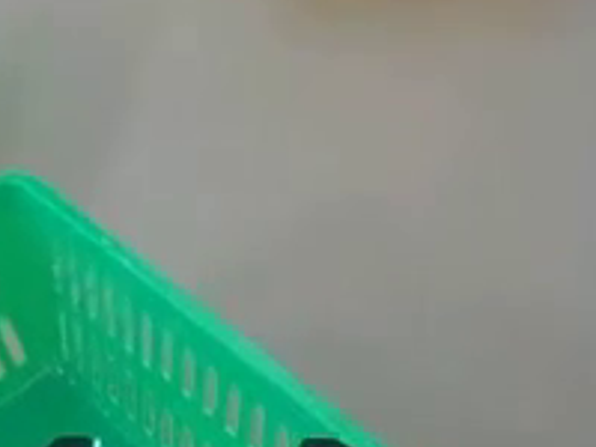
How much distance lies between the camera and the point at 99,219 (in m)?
0.322

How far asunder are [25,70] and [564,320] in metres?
0.223

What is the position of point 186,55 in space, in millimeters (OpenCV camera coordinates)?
(-46, -67, 390)

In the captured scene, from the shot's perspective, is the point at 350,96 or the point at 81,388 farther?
the point at 350,96

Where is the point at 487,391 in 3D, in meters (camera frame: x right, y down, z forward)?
(0.051, 0.047, 0.280)

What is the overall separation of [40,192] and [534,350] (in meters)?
0.151

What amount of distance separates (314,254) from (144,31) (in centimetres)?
14.3

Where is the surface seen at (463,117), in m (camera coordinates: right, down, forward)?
(0.056, -0.037, 0.363)

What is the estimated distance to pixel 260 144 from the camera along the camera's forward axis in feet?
1.151

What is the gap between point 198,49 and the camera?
1.290ft

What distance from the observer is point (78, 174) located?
1.109 feet

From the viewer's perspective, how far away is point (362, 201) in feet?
1.089

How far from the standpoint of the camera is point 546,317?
300 millimetres

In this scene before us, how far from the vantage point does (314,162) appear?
345 mm

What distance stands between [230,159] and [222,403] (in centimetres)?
16.0

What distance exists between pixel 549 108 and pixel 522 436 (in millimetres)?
139

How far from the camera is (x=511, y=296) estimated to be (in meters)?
0.306

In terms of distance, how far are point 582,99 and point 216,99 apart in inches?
5.11

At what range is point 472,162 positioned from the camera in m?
0.347
